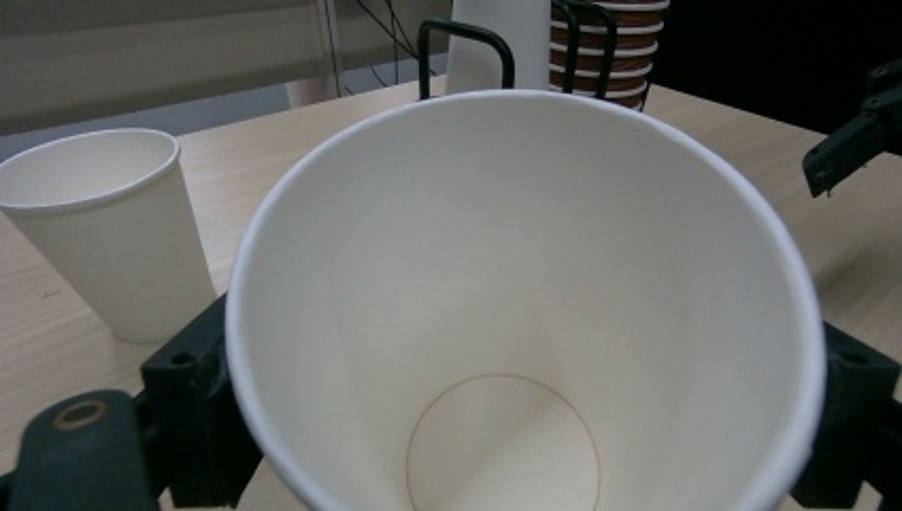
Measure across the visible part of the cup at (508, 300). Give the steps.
Actual size ≈ 7.4 cm
Edge pixels: (228, 300), (815, 300)
Apparent size = 815 - 228 = 587 px
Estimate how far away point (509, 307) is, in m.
0.122
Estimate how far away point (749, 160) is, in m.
0.397
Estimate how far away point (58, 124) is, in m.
1.282
